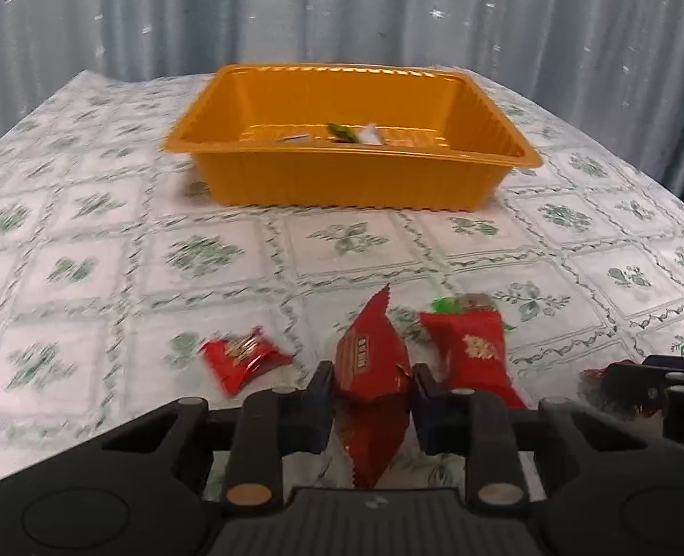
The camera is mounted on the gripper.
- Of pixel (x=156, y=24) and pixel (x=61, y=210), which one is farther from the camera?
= pixel (x=156, y=24)
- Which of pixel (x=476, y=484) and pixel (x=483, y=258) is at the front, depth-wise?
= pixel (x=476, y=484)
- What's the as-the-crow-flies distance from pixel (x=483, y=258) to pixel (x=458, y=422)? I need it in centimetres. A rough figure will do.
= 21
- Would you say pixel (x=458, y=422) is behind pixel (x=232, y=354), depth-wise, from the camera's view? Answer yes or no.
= No.
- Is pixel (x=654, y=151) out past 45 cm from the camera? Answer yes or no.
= Yes.
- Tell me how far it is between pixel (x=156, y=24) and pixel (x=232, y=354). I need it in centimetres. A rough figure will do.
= 72
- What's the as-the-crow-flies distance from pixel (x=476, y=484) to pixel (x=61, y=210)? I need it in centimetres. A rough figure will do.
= 38
